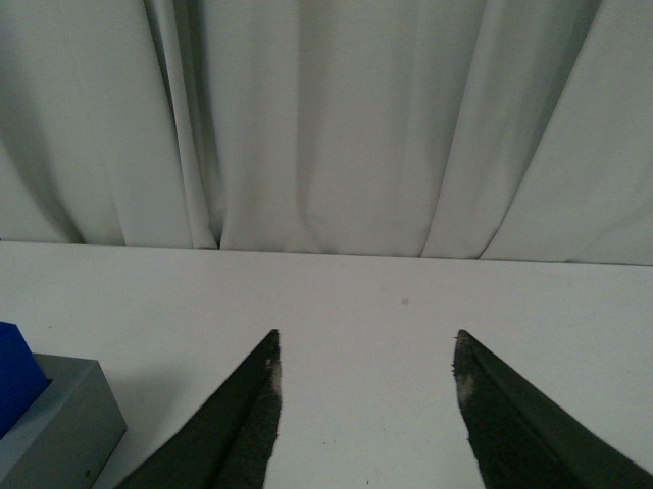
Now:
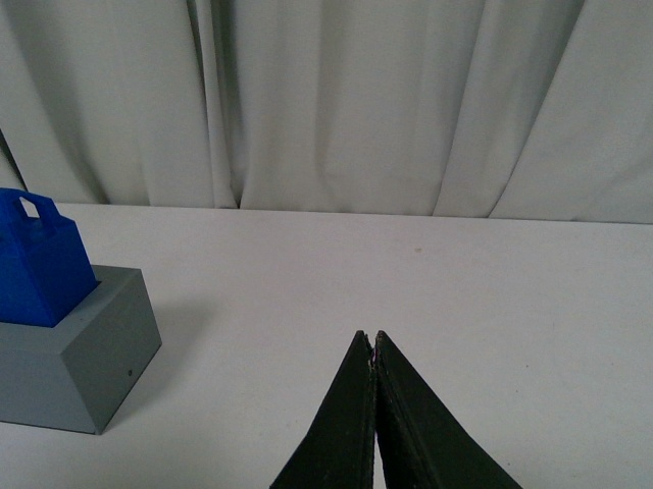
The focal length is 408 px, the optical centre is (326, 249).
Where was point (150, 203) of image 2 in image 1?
[125, 242]
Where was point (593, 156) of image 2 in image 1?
[588, 202]
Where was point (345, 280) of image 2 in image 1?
[327, 340]
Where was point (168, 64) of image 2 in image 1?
[136, 108]
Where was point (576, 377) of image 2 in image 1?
hidden
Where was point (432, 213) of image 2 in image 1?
[420, 254]
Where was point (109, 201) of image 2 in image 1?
[83, 239]
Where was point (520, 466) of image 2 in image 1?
out of view
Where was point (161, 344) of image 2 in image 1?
[126, 430]
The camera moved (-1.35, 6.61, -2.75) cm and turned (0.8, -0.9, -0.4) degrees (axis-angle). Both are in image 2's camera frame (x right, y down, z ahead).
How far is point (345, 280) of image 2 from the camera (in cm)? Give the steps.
Match in image 1: (327, 340)
Lens distortion: small
With the camera's turn undone = (327, 340) rotated by (-0.8, 0.9, 0.4) degrees = (333, 346)
Disparity in y = 346 - 280 = 66 px
Pixels from centre = 346 - 249 = 97 px
Depth = (focal length × move down - pixels from centre × move ahead) / disparity = (408 × 6.61 - 97 × (-2.75)) / 66 = (2696.88 - (-266.75)) / 66 = 2963.63 / 66 = 44.9 cm
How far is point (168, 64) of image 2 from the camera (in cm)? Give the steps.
Match in image 1: (136, 108)
Lens distortion: small
With the camera's turn undone = (136, 108) rotated by (-0.8, 0.9, 0.4) degrees = (146, 114)
Disparity in y = 114 - 64 = 50 px
Pixels from centre = 114 - 249 = -135 px
Depth = (focal length × move down - pixels from centre × move ahead) / disparity = (408 × 6.61 - (-135) × (-2.75)) / 50 = (2696.88 - 371.25) / 50 = 2325.63 / 50 = 46.5 cm
